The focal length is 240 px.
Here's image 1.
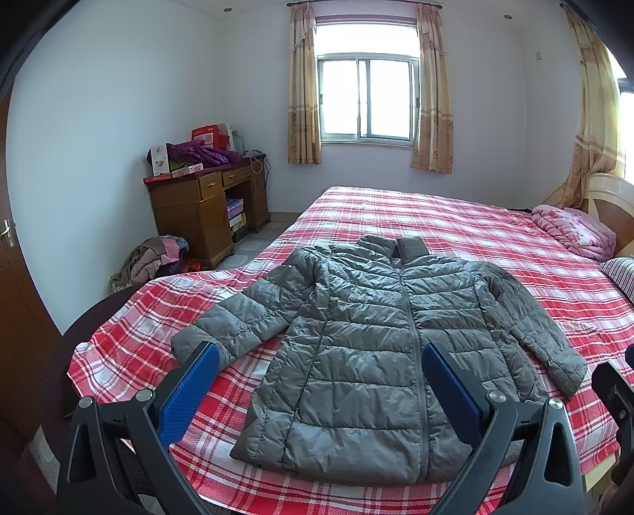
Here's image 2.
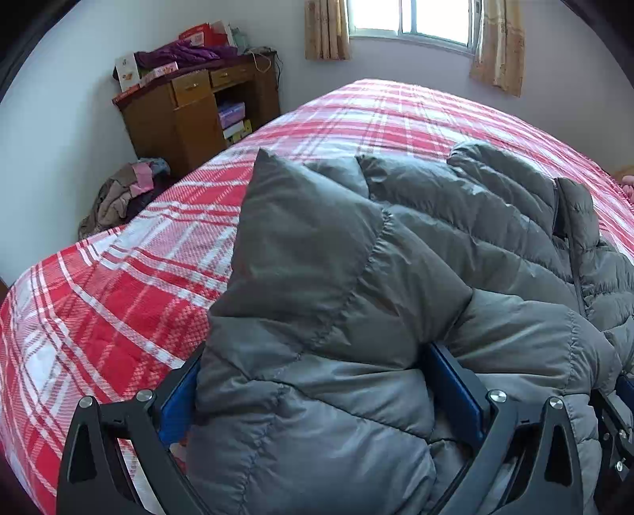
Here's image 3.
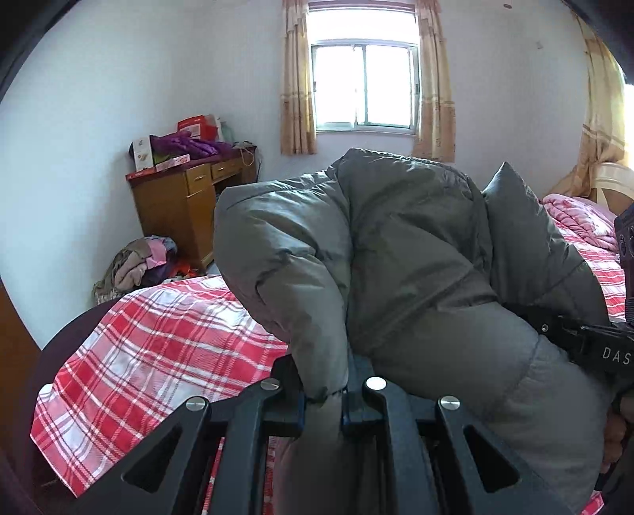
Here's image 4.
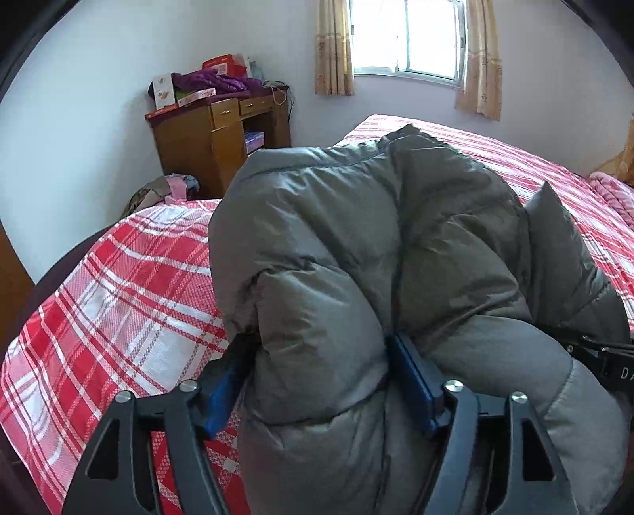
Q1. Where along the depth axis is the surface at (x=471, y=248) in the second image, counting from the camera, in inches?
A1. 4.6

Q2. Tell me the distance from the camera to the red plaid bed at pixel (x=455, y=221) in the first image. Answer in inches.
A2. 38.6

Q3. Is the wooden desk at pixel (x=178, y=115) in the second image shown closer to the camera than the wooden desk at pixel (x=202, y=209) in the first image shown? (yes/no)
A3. Yes

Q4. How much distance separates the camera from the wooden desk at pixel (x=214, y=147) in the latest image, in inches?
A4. 47.3

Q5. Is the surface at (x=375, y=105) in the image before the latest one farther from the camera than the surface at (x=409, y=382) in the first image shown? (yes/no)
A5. Yes

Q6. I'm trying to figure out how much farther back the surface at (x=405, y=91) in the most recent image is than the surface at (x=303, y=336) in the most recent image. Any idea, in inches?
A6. 56.1

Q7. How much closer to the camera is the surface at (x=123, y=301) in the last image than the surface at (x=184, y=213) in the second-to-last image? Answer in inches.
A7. 46.5

